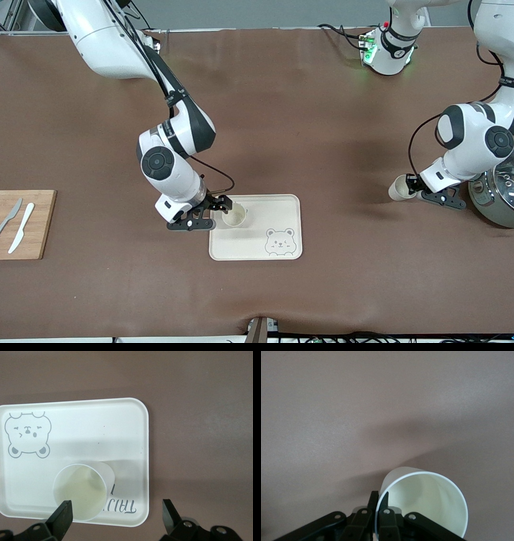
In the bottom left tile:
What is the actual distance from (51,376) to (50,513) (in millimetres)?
265

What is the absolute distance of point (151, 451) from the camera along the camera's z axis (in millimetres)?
265

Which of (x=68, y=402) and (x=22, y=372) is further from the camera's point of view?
(x=22, y=372)

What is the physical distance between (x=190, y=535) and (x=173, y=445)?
179mm

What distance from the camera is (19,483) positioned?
1.012ft

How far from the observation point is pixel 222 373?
0.241 metres

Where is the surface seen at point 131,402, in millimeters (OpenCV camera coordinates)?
(7, -75, 260)

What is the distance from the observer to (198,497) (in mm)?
256

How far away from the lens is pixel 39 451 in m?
0.297

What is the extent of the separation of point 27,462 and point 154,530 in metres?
0.277

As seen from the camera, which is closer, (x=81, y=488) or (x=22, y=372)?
(x=81, y=488)

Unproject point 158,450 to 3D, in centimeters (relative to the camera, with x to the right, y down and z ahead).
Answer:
(5.4, 0.7, 26.3)

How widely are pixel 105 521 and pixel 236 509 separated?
222 mm

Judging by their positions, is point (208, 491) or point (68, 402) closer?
point (208, 491)

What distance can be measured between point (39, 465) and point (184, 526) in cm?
29.0

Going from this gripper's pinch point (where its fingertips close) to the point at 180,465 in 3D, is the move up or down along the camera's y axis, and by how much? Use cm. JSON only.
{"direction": "up", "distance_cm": 2.8}

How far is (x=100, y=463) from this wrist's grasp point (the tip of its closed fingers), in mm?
103

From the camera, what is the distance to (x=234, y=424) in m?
0.242

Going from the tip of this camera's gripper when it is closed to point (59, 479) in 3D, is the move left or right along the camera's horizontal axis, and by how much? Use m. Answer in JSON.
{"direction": "left", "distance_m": 0.083}

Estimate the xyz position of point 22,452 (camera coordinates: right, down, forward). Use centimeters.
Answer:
(-20.9, 1.1, 30.3)

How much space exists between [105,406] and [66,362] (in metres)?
0.112

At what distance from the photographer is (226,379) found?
24.1cm

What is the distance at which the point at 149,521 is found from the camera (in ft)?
0.891

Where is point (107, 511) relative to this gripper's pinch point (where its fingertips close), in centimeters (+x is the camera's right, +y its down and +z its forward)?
(-2.6, 5.9, 11.6)

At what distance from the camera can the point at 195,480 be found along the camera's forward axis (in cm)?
25.6
